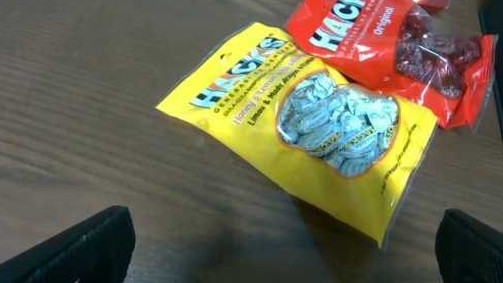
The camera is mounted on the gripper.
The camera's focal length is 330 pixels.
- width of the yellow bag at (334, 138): 8.2 cm
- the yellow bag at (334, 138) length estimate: 16.0 cm
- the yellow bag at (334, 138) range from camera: 18.8 cm
